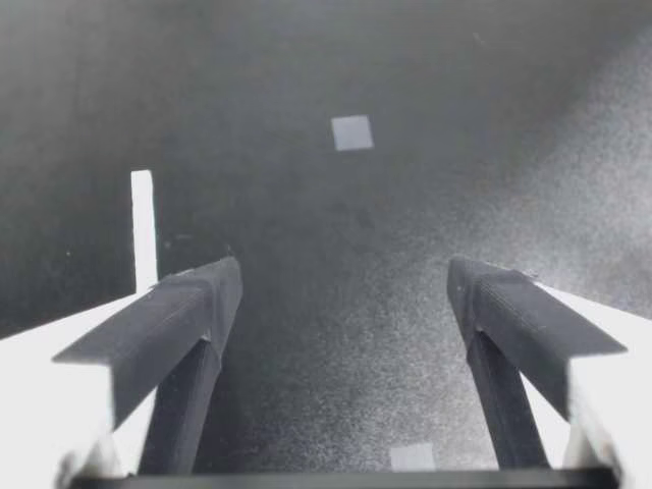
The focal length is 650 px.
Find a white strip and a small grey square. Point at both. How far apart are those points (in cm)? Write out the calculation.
White strip: at (142, 228), depth ≈ 30.2 cm
Small grey square: at (350, 133), depth ≈ 32.6 cm
Gap in the image plane ≈ 10.8 cm
Depth gap = 32.6 − 30.2 = 2.4 cm
Total distance = √(gap in the image plane² + depth gap²) = √(10.8² + 2.4²) = 11.1 cm
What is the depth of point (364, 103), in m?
0.332
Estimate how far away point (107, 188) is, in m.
0.307
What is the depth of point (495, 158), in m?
0.327
